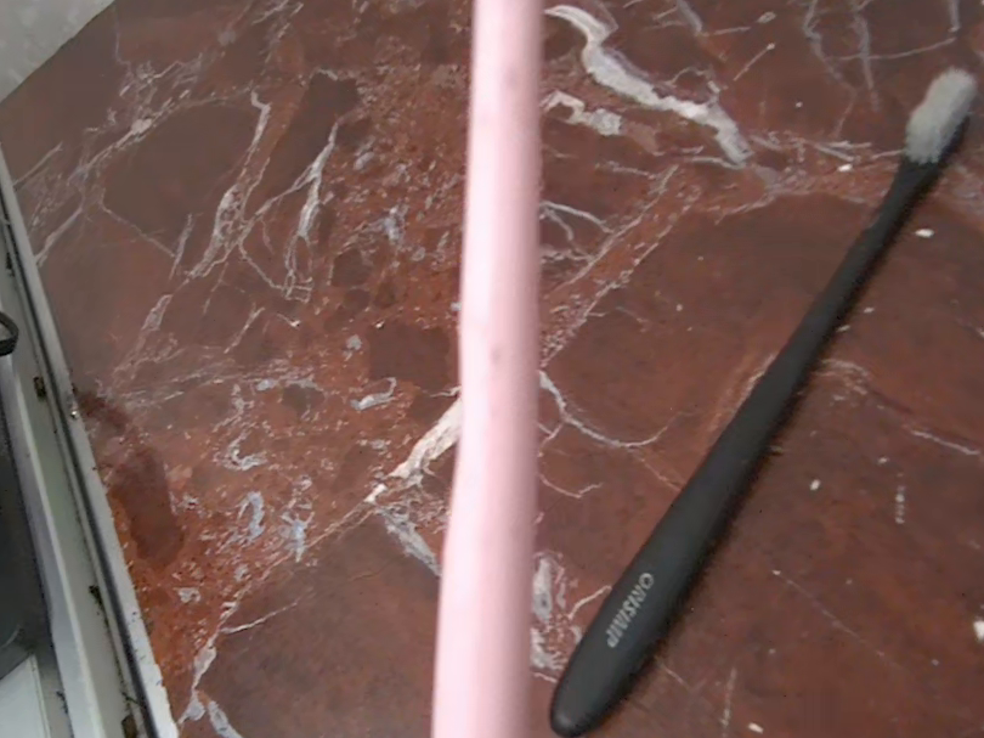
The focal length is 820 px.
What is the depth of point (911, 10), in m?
0.241
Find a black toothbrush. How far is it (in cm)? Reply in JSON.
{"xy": [649, 595], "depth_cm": 19.1}
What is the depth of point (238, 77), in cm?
38.2
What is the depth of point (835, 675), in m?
0.176
